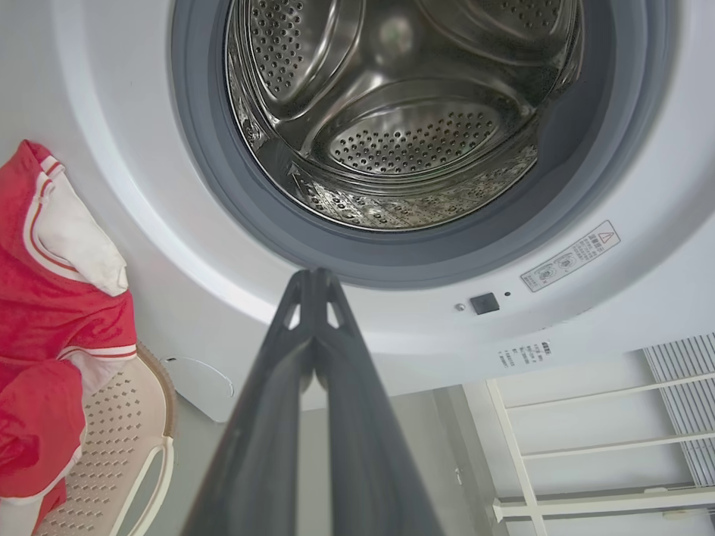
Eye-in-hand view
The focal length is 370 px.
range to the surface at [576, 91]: 28 cm.
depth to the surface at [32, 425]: 28 cm.
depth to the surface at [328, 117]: 64 cm.
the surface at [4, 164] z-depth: 27 cm.
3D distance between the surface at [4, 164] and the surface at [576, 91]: 46 cm.
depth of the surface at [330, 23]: 55 cm.
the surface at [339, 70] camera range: 59 cm.
